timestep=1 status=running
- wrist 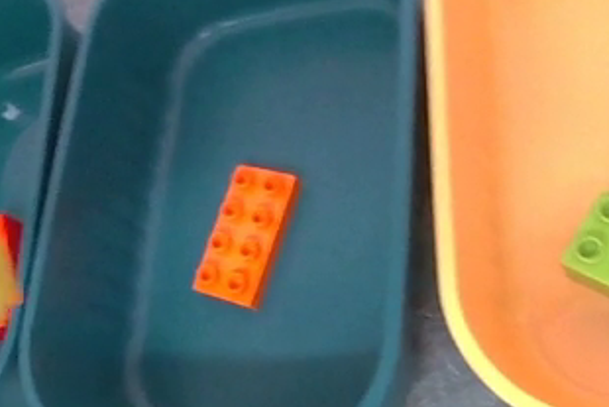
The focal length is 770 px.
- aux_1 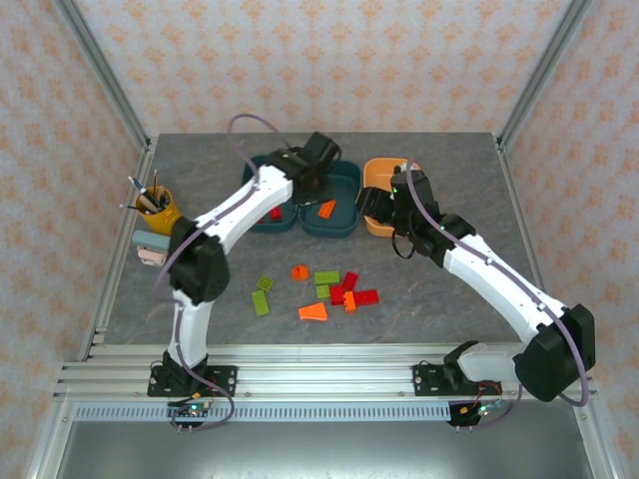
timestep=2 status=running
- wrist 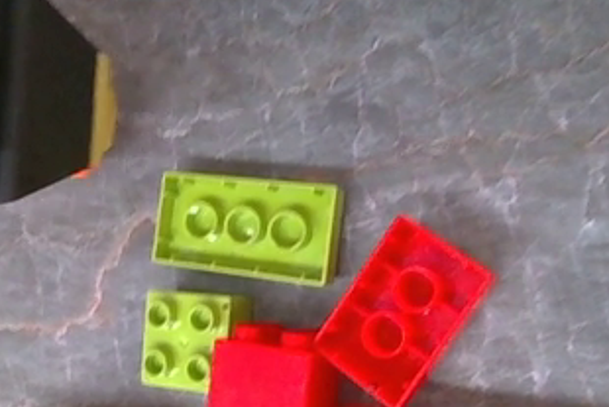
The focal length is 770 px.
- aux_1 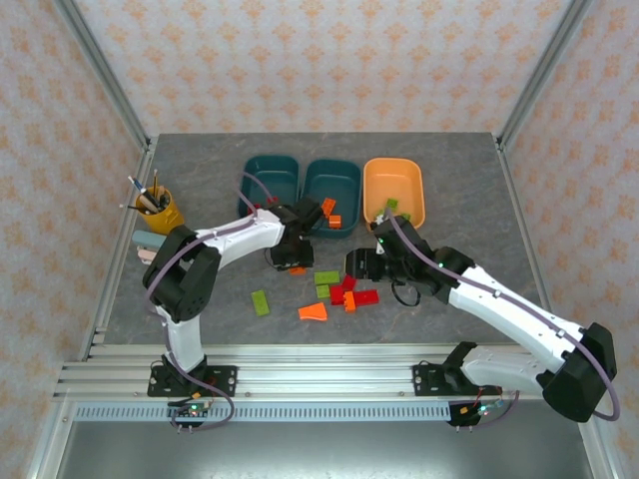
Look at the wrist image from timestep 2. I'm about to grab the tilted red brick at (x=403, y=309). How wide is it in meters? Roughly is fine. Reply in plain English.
My estimate is 0.03 metres.
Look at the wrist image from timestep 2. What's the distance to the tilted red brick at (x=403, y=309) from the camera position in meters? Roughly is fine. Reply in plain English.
Roughly 0.22 metres from the viewpoint.
